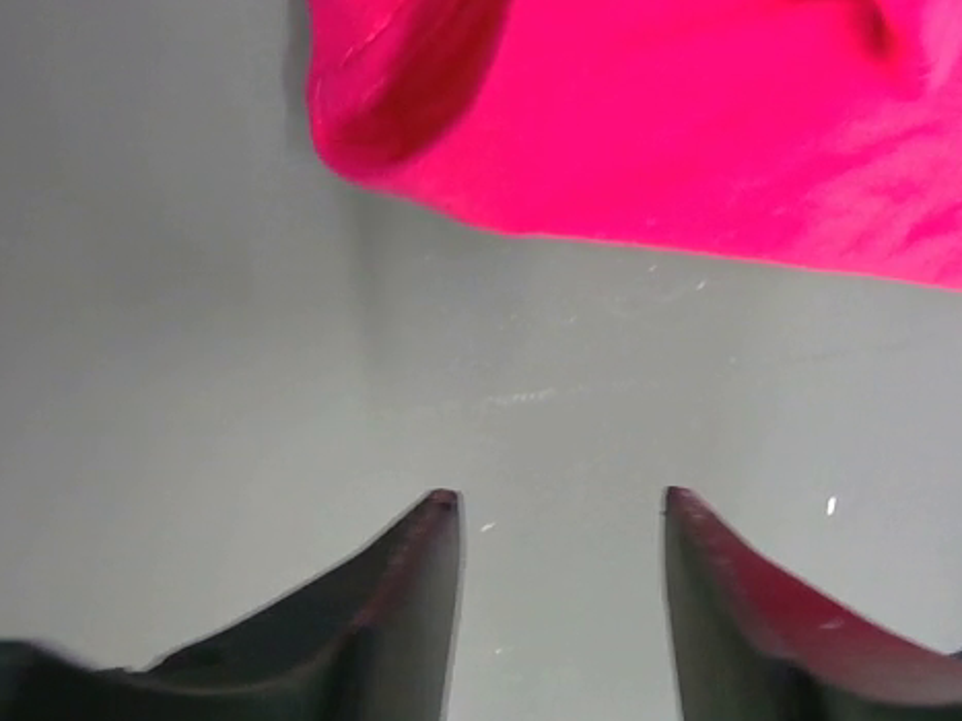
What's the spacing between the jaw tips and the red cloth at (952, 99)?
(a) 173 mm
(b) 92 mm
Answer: a
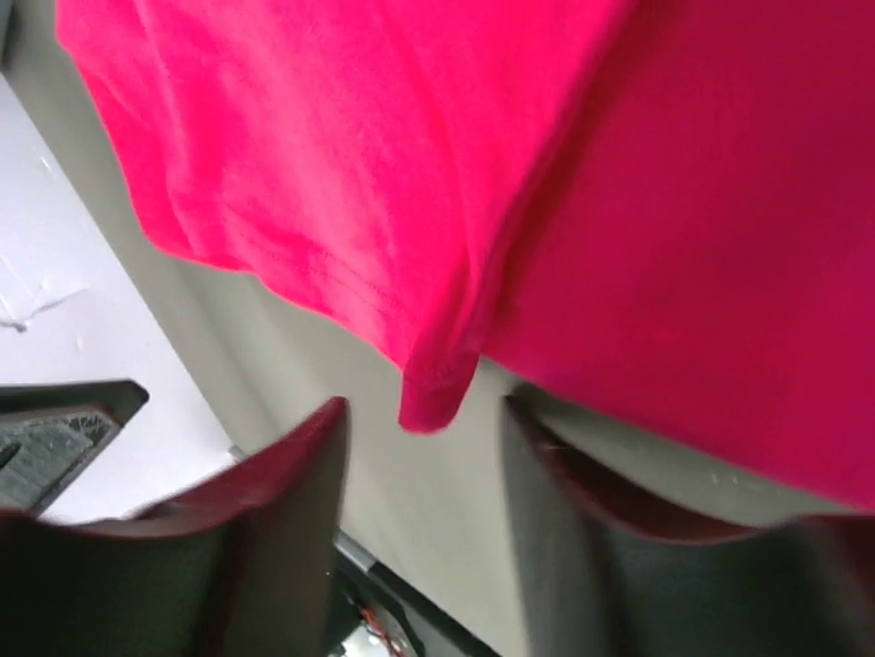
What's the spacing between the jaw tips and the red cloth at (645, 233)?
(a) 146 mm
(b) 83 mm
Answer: b
